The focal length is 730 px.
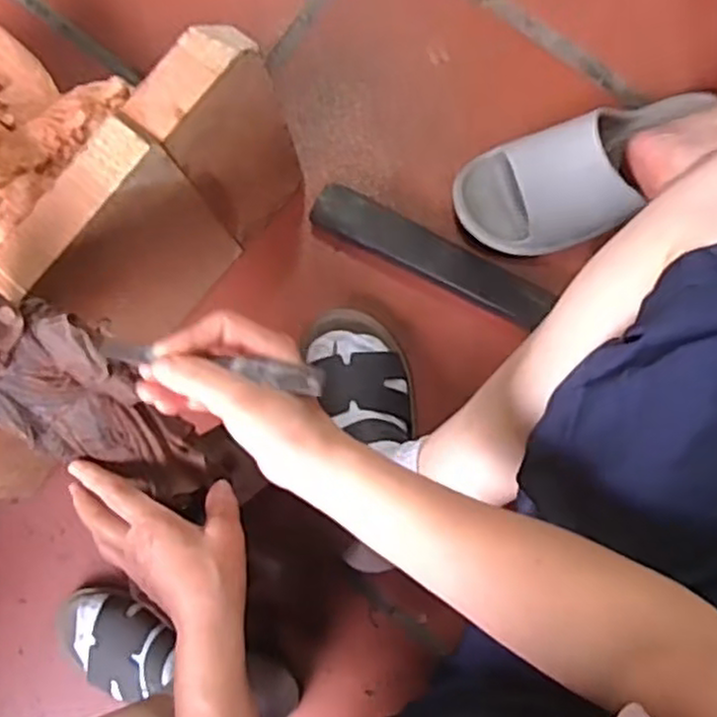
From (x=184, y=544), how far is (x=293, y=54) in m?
0.505

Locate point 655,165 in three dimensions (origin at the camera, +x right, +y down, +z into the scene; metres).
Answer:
(0.242, -0.156, 0.639)

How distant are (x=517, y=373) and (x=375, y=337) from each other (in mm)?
204

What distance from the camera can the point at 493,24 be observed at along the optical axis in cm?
72.5

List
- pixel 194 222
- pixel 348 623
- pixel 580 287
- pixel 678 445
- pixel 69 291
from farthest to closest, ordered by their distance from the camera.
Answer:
1. pixel 348 623
2. pixel 194 222
3. pixel 69 291
4. pixel 580 287
5. pixel 678 445

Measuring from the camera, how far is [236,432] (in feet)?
1.359

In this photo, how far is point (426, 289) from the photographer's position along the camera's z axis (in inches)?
27.47

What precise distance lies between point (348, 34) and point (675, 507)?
548 mm

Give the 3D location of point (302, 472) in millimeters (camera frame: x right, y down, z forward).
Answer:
(-33, 67, 413)

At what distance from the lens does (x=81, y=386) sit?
0.475 m

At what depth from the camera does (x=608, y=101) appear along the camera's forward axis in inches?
28.42

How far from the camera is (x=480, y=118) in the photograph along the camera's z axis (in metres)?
0.718

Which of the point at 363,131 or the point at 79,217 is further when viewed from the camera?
the point at 363,131

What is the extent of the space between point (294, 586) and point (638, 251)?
43.3 centimetres

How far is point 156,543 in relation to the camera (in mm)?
464

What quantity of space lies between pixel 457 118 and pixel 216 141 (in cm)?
26.8

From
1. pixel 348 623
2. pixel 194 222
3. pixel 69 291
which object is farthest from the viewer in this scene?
pixel 348 623

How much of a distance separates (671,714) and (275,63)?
65.3 cm

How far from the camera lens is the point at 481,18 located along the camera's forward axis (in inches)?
28.55

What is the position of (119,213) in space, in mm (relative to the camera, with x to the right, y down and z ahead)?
(-169, -99, 510)

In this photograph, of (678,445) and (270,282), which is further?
(270,282)

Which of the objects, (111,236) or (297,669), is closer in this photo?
(111,236)

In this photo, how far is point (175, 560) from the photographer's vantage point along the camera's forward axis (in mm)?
455
